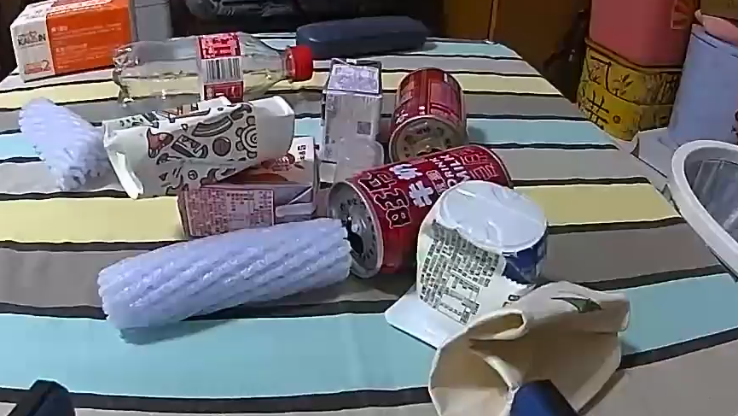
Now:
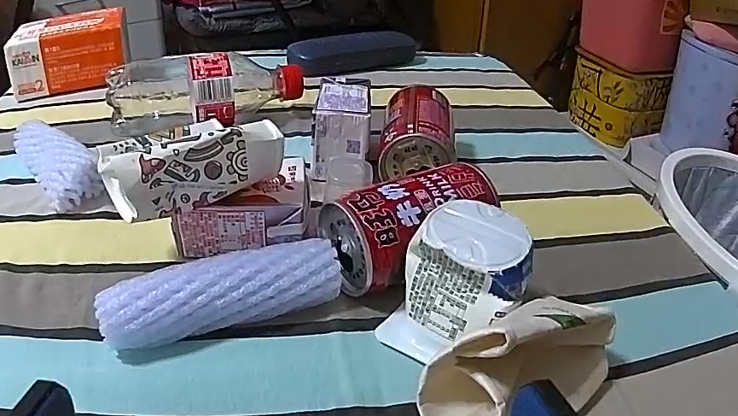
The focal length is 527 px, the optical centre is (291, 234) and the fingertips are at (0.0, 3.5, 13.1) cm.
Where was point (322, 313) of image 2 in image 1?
[331, 294]
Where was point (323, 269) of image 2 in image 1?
[333, 249]
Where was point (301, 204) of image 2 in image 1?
[311, 184]
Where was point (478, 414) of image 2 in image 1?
[490, 400]
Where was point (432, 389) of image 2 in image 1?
[444, 373]
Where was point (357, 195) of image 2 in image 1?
[368, 174]
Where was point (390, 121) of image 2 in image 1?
[401, 103]
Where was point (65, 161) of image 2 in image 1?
[71, 139]
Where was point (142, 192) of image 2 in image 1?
[148, 167]
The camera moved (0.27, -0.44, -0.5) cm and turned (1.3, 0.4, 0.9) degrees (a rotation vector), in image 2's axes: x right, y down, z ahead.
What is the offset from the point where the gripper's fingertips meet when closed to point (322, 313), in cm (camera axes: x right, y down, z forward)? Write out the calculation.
In image 1: (331, 294)
Lens distortion: small
With the camera's turn undone = (331, 294) rotated by (-1.3, -0.4, -0.9) degrees = (328, 306)
Parallax in y = 306 − 313 = -7 px, too small to triangulate
Estimated depth ≈ 25.2 cm
Right of the camera = (x − centre x) × depth / focal length = (322 − 291) × 25.2 / 527 = 1.5 cm
Down from the camera = (y − centre y) × depth / focal length = (313 − 234) × 25.2 / 527 = 3.8 cm
From the fingertips = (right, down, depth) − fingertips = (1.5, 3.8, 25.2) − (0.0, 3.5, 13.1) = (1.5, 0.3, 12.1) cm
If I closed now, would that point be between the fingertips? no
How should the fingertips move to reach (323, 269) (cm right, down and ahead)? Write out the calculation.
In image 1: (333, 249)
Lens distortion: small
With the camera's turn undone = (333, 249) rotated by (-1.3, -0.4, -0.9) degrees = (330, 260)
Parallax in y = 260 − 269 = -9 px, too small to triangulate
Estimated depth ≈ 24.1 cm
Right of the camera = (x − centre x) × depth / focal length = (323 − 291) × 24.1 / 527 = 1.5 cm
Down from the camera = (y − centre y) × depth / focal length = (269 − 234) × 24.1 / 527 = 1.6 cm
From the fingertips = (right, down, depth) − fingertips = (1.5, 1.6, 24.1) − (0.0, 3.5, 13.1) = (1.5, -1.9, 11.0) cm
If I closed now, would that point be between the fingertips? no
